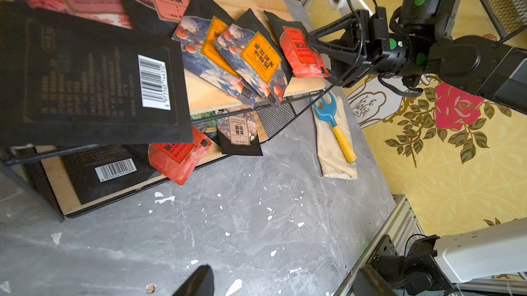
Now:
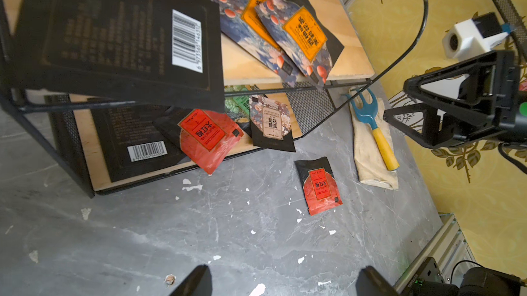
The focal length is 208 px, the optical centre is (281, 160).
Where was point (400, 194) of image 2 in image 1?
[360, 183]
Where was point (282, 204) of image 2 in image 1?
[254, 204]
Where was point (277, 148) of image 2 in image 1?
[245, 153]
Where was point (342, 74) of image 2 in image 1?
[296, 90]
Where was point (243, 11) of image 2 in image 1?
[203, 45]
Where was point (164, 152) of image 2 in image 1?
[133, 169]
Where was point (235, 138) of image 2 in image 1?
[204, 148]
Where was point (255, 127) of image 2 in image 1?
[223, 135]
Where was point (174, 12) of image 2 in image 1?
[139, 57]
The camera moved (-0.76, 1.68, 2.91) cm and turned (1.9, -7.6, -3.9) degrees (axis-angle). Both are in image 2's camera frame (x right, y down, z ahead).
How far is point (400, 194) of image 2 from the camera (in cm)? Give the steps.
Same point in image 1: (360, 183)
Lens distortion: small
Corrected for the turn = (360, 183) rotated by (-1.9, 7.6, 3.9) degrees = (392, 198)
Parallax in x = 392 - 400 = -8 px, too small to triangulate
Depth ≈ 50.8 cm
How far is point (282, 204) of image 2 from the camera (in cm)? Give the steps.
Same point in image 1: (254, 204)
Lens distortion: small
Corrected for the turn = (254, 204) rotated by (-1.9, 7.6, 3.9) degrees = (278, 210)
Parallax in y = 210 - 204 = 6 px, too small to triangulate
Depth ≈ 32.6 cm
